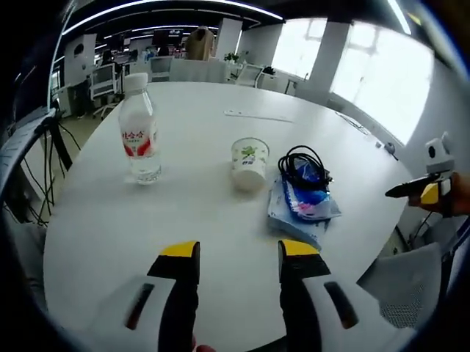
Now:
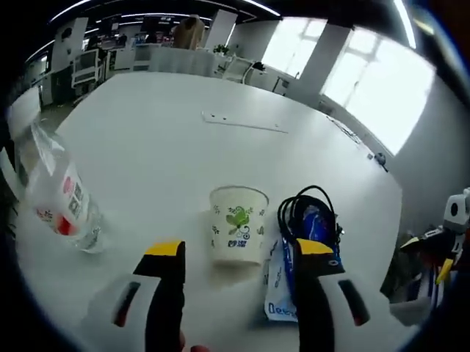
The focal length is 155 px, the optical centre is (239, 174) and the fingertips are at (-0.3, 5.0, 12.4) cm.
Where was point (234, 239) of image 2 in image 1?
[246, 160]
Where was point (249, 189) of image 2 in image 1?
[256, 139]
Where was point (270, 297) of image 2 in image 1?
[272, 209]
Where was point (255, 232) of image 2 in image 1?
[258, 159]
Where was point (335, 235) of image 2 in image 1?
[325, 180]
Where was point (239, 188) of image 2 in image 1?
[250, 139]
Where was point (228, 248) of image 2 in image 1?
[242, 165]
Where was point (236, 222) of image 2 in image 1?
[247, 153]
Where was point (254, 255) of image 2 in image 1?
[259, 170]
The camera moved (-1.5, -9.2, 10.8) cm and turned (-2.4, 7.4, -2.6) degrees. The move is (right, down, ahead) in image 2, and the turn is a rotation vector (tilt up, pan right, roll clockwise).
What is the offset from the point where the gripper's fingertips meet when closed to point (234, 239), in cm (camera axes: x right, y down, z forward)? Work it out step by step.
Match in image 1: (246, 160)
Lens distortion: small
Without the rotation = (246, 160) rotated by (2.4, -7.4, 2.6) degrees = (227, 153)
Shift in y = 153 - 239 = -86 px
Pixels from centre = 153 - 174 = -21 px
Depth = (focal length · move down - pixels from centre · move ahead) / shift = (155 · (-9.2) - (-21) · 10.8) / (-86) = (-1426 - (-226.8)) / (-86) = -1199.2 / (-86) = 13.9 cm
Right of the camera ≈ -0.5 cm
Down from the camera ≈ 6.2 cm
Offset = (right, down, depth) - fingertips = (-0.5, 6.2, 13.9) - (-0.3, 5.0, 12.4) = (-0.2, 1.2, 1.5) cm
Between the fingers? no
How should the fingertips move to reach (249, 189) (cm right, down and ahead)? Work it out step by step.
Match in image 1: (256, 139)
Lens distortion: small
Without the rotation = (256, 139) rotated by (2.4, -7.4, 2.6) degrees = (238, 133)
Shift in y = 133 - 189 = -56 px
Pixels from centre = 133 - 174 = -41 px
Depth = (focal length · move down - pixels from centre · move ahead) / shift = (155 · (-9.2) - (-41) · 10.8) / (-56) = (-1426 - (-442.8)) / (-56) = -983.2 / (-56) = 17.6 cm
Right of the camera = (x - centre x) · depth / focal length = (249 - 239) · 17.6 / 155 = 1.1 cm
Down from the camera = (y - centre y) · depth / focal length = (189 - 174) · 17.6 / 155 = 1.7 cm
Offset = (right, down, depth) - fingertips = (1.1, 1.7, 17.6) - (-0.3, 5.0, 12.4) = (1.4, -3.3, 5.2) cm
Between the fingers? no
